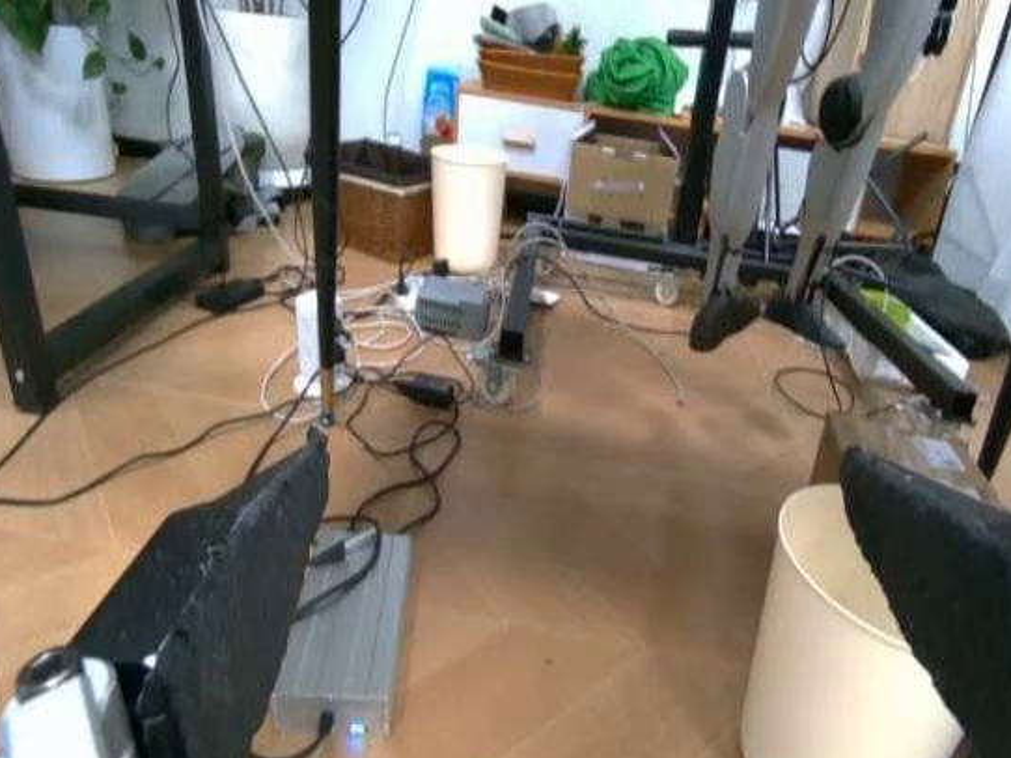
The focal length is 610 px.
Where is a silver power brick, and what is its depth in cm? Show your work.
Position in the image: (349, 637)
Edges: (331, 712), (361, 531)
Size in the image = sqrt((361 - 331)**2 + (712 - 531)**2) = 183 px
Real size ~ 23.1 cm
Depth = focal length * real size / size in the image = 610 * 23.1 / 183 = 77.0 cm
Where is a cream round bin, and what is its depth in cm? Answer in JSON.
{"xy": [844, 674], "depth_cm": 56.3}
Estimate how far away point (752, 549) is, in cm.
105.9
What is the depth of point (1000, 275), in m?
1.924
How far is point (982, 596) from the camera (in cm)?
8.6
